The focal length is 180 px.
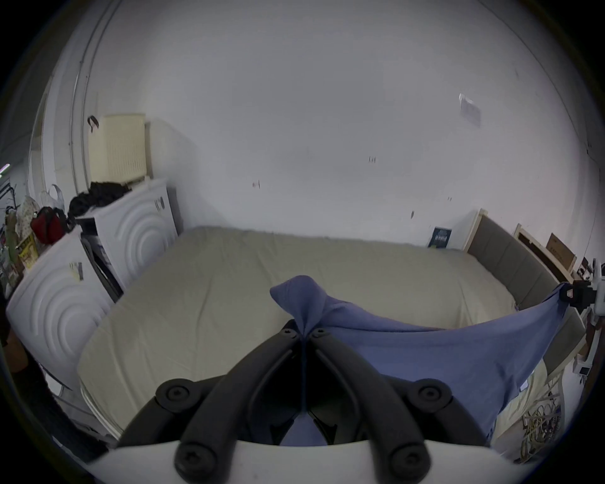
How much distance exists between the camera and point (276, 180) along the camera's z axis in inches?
38.89

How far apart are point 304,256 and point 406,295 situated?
1.647 ft

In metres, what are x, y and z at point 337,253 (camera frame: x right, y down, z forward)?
(0.176, 0.054, 0.900)

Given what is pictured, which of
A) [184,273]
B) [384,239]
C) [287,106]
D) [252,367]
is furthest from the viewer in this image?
[384,239]

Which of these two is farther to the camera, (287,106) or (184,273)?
(287,106)

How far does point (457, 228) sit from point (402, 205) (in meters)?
0.56

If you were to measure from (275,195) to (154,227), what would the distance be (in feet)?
2.55

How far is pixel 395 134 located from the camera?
79.1 cm

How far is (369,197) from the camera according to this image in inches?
39.10

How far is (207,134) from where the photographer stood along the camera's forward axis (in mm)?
853

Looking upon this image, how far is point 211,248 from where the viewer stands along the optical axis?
860 mm

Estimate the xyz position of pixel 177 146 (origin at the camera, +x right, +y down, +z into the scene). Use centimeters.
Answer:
(-82.8, -63.4, 88.6)

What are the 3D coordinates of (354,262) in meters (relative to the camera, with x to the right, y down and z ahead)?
(0.253, 0.097, 0.839)

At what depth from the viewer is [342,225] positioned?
1.10 metres

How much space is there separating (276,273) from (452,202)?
4.050 feet

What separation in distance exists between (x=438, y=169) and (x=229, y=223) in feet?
4.65

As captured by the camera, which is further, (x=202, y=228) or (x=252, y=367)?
(x=202, y=228)

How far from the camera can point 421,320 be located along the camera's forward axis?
53.9cm

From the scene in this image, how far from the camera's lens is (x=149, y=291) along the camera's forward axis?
0.55 meters

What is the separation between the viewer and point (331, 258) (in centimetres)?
86.3

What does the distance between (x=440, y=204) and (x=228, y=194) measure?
1405mm

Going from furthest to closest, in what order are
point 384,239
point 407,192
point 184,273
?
point 384,239, point 407,192, point 184,273
